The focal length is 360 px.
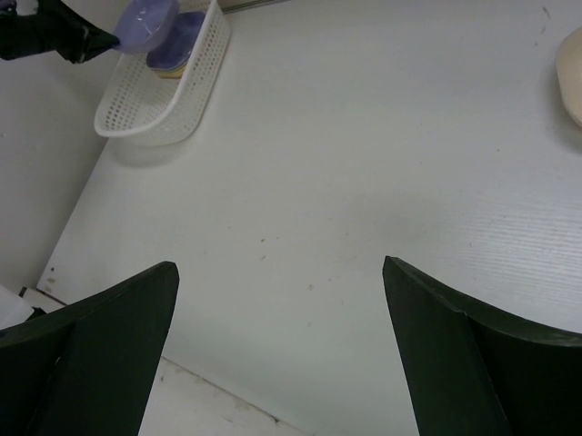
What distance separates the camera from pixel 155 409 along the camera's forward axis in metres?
0.499

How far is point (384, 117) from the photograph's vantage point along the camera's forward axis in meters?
0.503

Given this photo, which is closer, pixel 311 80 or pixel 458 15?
pixel 458 15

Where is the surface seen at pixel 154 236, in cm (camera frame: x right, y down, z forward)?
(-24.6, 2.8, 63.7)

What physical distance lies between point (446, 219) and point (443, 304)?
35.2 cm

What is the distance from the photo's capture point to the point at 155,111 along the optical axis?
2.568ft

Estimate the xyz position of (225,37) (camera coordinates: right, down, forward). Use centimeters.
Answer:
(-13.8, -37.3, 72.7)

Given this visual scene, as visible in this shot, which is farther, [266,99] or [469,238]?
[266,99]

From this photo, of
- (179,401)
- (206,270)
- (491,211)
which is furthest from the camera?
(206,270)

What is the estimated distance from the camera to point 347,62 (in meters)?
0.573

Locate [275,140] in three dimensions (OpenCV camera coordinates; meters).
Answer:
(-0.029, -0.130, 0.584)

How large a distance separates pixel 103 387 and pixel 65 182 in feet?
2.835

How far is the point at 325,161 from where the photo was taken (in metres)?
0.523

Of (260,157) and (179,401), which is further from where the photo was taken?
(260,157)

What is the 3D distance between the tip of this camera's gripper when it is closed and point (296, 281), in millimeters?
331

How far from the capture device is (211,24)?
67.6 cm

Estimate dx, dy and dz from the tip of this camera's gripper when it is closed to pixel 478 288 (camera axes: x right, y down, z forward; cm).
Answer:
(20.0, 5.2, 22.4)

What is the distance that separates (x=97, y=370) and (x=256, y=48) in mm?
715

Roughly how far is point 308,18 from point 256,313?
534mm

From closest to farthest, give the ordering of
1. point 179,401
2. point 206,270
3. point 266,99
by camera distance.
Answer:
point 179,401 → point 206,270 → point 266,99

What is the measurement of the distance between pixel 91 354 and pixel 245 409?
0.407 m

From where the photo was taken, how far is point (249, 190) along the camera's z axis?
1.871 ft

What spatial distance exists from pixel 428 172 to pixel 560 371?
42.3cm

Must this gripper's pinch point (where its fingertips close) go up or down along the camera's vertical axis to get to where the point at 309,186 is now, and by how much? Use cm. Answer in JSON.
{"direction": "up", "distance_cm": 6.8}

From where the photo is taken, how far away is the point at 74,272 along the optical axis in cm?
70.9

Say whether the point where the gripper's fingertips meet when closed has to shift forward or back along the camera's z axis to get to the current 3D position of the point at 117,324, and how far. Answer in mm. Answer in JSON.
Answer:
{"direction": "back", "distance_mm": 50}

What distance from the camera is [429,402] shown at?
0.101 meters
